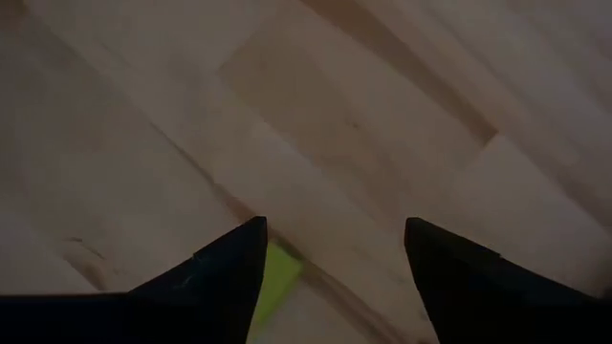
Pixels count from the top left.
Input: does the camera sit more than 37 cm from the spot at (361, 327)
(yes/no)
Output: No
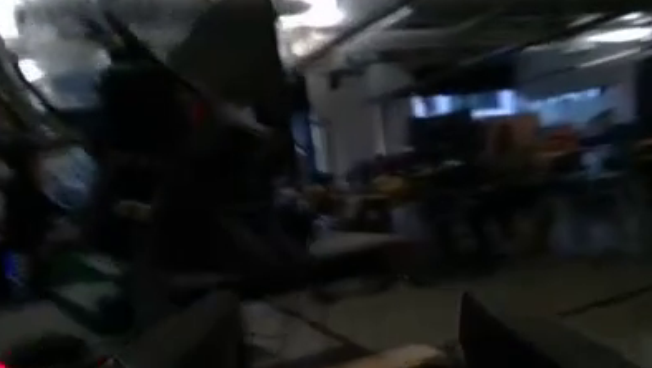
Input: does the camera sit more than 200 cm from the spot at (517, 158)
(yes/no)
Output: Yes
